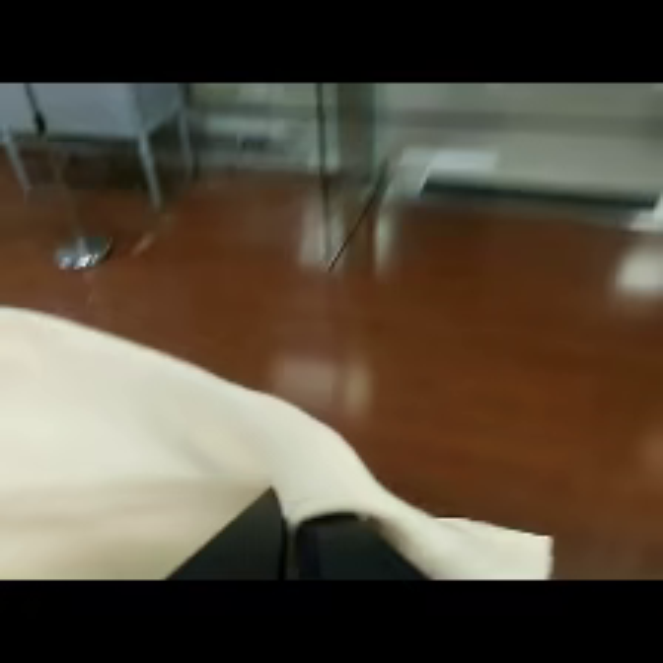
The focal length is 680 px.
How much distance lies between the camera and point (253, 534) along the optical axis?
15.4 centimetres

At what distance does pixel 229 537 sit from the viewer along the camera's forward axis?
0.503 feet

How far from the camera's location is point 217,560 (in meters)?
0.14
